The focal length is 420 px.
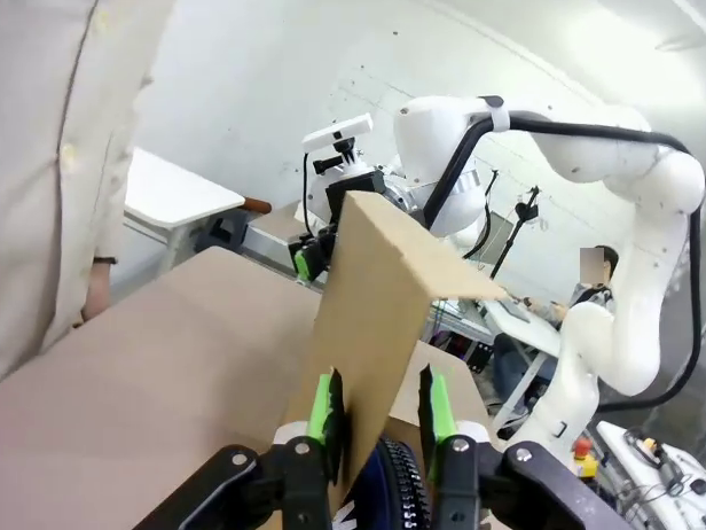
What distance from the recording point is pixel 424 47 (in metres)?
2.907

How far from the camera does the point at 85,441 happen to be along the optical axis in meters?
0.277

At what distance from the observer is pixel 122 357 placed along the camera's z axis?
15.60 inches

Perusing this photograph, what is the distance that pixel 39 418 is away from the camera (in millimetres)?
266

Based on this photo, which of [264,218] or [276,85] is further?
[276,85]

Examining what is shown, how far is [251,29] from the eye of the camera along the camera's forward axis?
2.383 metres

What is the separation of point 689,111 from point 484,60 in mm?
1638

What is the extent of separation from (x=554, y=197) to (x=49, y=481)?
3649mm

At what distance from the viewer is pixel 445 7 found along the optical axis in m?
2.793

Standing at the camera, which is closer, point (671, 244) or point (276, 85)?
point (671, 244)

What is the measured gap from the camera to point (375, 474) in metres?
0.282

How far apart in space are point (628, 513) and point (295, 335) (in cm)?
89.1

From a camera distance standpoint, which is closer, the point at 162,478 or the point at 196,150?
the point at 162,478

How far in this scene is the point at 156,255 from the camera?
1123 millimetres

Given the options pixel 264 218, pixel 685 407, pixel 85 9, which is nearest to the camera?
pixel 85 9

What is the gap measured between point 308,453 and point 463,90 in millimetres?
3343

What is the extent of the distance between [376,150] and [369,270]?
122.86 inches

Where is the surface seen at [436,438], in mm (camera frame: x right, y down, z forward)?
(23, 48, 107)

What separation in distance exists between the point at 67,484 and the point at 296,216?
6.200ft

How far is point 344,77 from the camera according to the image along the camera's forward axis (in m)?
2.986

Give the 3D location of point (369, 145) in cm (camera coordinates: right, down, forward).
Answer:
(12.8, -93.2, 314.5)

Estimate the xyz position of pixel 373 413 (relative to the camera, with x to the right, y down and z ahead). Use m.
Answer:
(0.006, 0.047, 0.127)

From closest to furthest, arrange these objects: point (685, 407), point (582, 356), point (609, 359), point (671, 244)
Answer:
point (671, 244)
point (609, 359)
point (582, 356)
point (685, 407)
